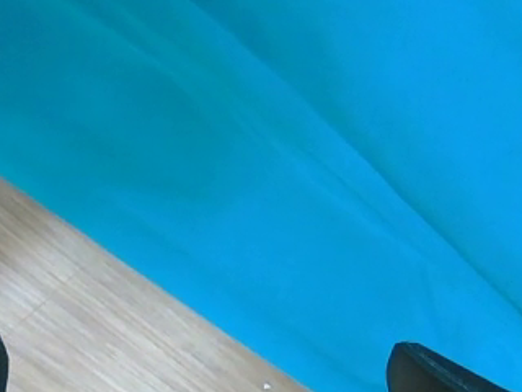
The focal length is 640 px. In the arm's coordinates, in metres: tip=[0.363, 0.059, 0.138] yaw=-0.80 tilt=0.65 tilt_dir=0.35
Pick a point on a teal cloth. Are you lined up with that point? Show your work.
Teal cloth: pixel (300, 92)
Where the gripper would land, going straight down: (114, 232)
Error right in the picture ~ 0.078 m
Error up in the picture ~ 0.055 m
Picture right, in the arm's axes = (cos(yaw), sin(yaw)) = (cos(-0.80), sin(-0.80)) = (0.697, -0.717)
Picture up, in the arm's axes = (-sin(yaw), cos(yaw)) = (0.717, 0.697)
Move = error right * picture right + error up * picture up = 0.078 * (0.697, -0.717) + 0.055 * (0.717, 0.697) = (0.094, -0.018) m
Target = tip + move = (0.363, 0.059) + (0.094, -0.018) = (0.457, 0.041) m
Distance to move = sqrt(0.094**2 + (-0.018)**2) = 0.096 m
Lined up (within 0.02 m)? 0.096 >= 0.02, so no
